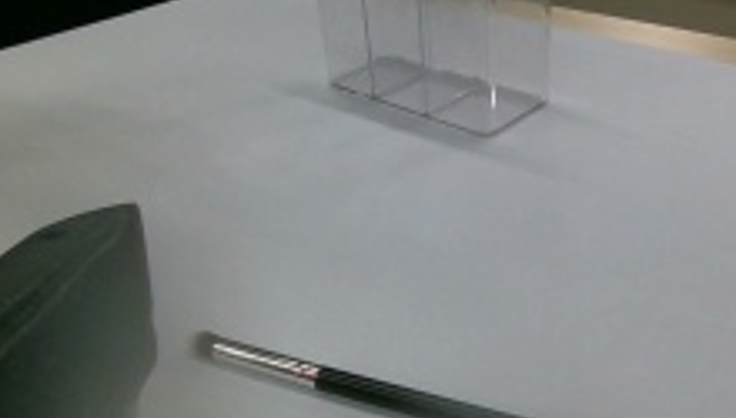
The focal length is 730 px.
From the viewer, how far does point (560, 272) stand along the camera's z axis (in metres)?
0.272

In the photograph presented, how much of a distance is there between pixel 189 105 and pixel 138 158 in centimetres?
6.7

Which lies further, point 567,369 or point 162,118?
point 162,118

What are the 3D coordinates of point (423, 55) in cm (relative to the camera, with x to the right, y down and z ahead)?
(2.9, -8.0, 37.4)

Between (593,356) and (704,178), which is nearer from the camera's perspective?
(593,356)

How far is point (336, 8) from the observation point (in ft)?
1.343

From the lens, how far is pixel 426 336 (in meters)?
0.252

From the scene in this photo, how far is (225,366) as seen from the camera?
9.92 inches

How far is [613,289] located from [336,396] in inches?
4.22

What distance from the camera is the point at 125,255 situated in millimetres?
83

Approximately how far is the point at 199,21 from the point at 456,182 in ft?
1.111

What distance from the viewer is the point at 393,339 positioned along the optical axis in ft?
0.830

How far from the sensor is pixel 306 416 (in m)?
0.228

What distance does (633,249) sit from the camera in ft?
0.915

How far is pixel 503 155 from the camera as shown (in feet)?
1.161

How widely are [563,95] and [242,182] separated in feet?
0.611

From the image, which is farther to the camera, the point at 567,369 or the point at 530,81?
the point at 530,81

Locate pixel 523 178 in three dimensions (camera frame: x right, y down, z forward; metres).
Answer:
(0.073, -0.014, 0.334)

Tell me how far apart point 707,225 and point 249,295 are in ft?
0.607

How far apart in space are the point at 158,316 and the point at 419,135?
6.54 inches

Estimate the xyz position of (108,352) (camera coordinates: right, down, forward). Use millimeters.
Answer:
(-27, 15, 80)

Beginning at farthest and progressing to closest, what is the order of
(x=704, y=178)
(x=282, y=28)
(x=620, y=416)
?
(x=282, y=28) > (x=704, y=178) > (x=620, y=416)

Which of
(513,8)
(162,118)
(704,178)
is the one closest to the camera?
(704,178)
